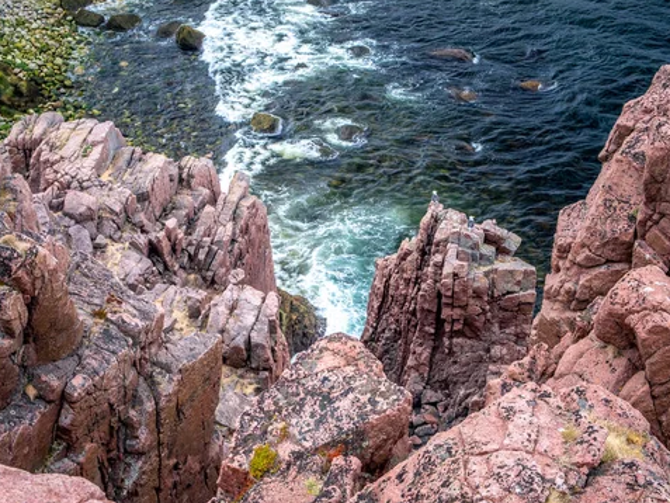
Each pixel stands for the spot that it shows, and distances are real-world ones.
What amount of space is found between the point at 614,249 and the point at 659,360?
680 centimetres

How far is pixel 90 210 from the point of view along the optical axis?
103ft

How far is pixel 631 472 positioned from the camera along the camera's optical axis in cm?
1148

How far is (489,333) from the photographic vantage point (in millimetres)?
33411

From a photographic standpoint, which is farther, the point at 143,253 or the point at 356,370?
the point at 143,253

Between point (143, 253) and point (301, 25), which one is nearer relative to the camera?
point (143, 253)

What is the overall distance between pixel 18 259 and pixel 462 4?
6771 centimetres

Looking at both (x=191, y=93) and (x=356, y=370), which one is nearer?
(x=356, y=370)

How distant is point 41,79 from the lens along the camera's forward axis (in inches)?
2513

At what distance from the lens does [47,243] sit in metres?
19.7

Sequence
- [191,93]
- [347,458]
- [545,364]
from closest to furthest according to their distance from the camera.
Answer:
1. [347,458]
2. [545,364]
3. [191,93]

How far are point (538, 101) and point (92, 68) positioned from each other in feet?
128

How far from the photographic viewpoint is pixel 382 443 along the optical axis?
15.8 m

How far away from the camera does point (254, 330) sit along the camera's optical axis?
29487 mm

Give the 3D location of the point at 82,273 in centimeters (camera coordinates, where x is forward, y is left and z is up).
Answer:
(2295, 777, -67)

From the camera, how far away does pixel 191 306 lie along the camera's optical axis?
29.1 meters

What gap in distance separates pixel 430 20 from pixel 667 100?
55315 millimetres

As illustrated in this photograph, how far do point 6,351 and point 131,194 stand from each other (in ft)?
55.3

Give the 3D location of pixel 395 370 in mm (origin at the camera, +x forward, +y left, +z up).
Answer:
(36706, -2933, -5773)

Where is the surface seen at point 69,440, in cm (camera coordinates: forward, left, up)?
(1907, 680, -484)

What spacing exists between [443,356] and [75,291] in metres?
18.2

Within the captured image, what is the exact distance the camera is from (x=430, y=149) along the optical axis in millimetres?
58486

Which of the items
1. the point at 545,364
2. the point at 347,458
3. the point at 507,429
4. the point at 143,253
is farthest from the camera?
the point at 143,253
